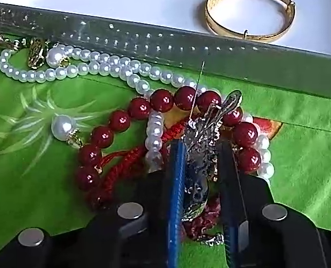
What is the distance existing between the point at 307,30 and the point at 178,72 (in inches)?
3.53

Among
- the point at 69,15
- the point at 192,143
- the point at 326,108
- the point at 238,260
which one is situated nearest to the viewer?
the point at 238,260

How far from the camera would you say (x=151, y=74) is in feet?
0.575

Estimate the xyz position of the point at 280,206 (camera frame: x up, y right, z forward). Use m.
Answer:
(-0.020, 0.030, 0.079)

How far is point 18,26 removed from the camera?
206 mm

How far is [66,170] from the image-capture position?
0.154m

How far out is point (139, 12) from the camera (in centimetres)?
21.4

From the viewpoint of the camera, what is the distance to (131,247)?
7.4 cm

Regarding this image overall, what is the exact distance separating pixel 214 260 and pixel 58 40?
0.544 ft

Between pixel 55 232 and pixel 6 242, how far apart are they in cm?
2.8

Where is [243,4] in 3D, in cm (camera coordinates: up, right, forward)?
(9.0, 5.4, 20.4)

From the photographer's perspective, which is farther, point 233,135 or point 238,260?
point 233,135

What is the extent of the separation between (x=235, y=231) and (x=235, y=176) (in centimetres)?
2.2

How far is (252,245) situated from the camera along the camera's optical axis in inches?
2.86

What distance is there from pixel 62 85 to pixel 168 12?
0.289ft

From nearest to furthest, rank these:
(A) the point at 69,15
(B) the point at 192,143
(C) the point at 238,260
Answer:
(C) the point at 238,260 < (B) the point at 192,143 < (A) the point at 69,15

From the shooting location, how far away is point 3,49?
213 millimetres

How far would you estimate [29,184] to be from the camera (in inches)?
5.95

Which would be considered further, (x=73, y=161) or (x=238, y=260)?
(x=73, y=161)

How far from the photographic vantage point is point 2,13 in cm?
20.3

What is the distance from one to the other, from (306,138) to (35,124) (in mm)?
144

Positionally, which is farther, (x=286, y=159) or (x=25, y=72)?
(x=25, y=72)

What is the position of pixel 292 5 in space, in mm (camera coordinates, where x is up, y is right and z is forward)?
(84, 84, 186)
